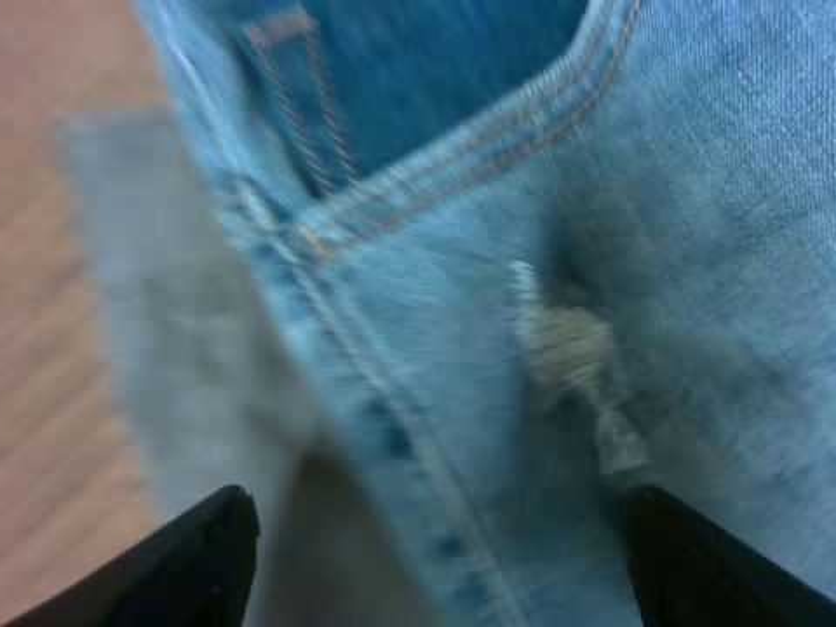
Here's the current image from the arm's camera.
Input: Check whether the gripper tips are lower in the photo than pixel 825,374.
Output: yes
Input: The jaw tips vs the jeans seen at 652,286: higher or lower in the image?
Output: lower
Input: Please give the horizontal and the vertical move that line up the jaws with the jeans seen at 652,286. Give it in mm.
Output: right: 38, up: 33
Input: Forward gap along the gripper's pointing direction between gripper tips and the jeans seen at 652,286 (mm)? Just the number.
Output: 23
